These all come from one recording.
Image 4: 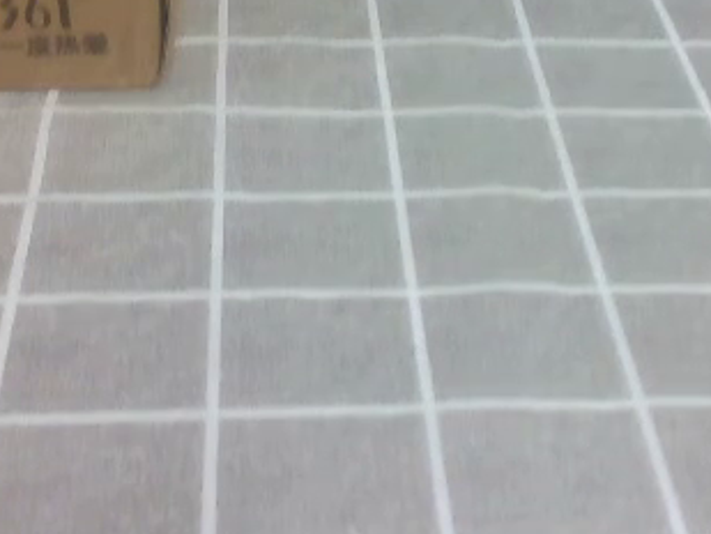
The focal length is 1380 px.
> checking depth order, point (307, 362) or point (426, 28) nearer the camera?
Point (307, 362).
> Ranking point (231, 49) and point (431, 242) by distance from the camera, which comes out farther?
Point (231, 49).
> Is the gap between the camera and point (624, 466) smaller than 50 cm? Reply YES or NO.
YES.
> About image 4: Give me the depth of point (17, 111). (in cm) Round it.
39 cm.
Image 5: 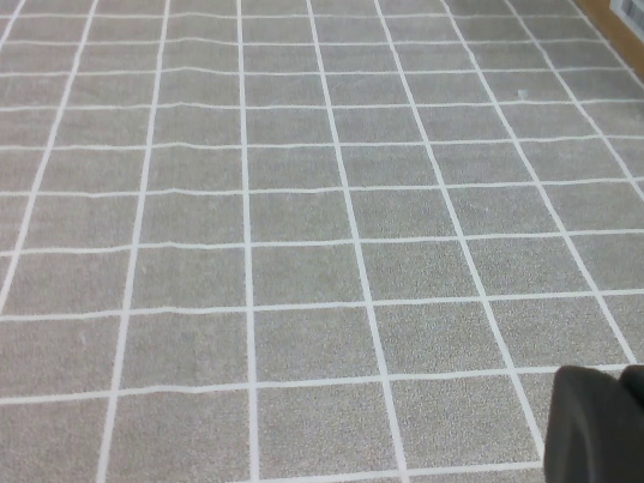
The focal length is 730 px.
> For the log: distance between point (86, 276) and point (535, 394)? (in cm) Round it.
18 cm.
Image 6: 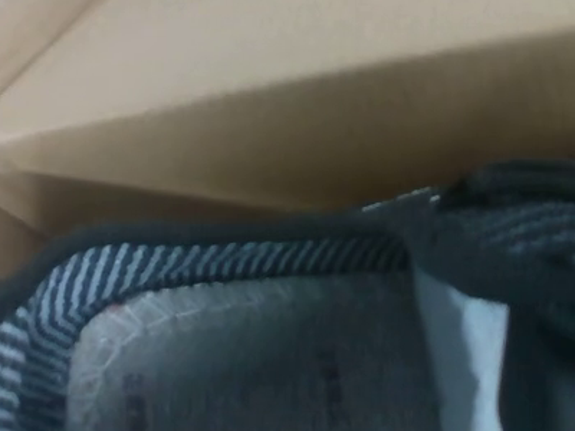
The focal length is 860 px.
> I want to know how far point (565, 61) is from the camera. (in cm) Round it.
20 cm.
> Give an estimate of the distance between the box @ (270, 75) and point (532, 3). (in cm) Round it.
6 cm.
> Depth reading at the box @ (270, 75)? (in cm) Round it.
21 cm.
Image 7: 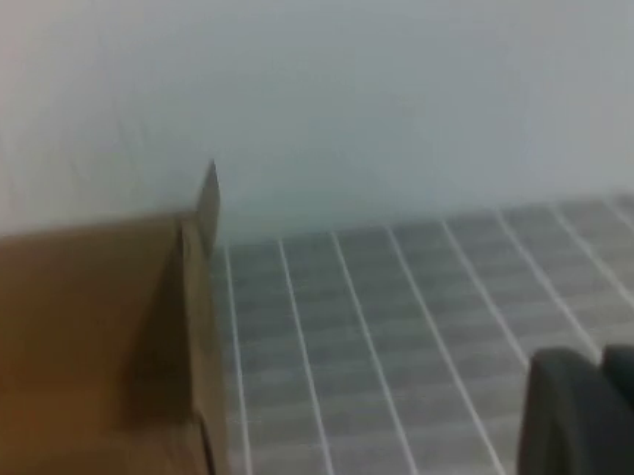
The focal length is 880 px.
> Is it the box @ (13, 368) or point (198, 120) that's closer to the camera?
The box @ (13, 368).
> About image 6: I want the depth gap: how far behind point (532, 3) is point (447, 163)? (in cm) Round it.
4 cm.
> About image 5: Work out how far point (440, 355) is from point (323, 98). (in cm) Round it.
19 cm.
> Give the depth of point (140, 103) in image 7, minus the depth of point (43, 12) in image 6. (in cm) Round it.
42 cm.
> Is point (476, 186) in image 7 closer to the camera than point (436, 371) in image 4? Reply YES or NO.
NO.
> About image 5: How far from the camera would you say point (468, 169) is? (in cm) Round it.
38 cm.
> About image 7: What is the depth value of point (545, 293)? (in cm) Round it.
68 cm.
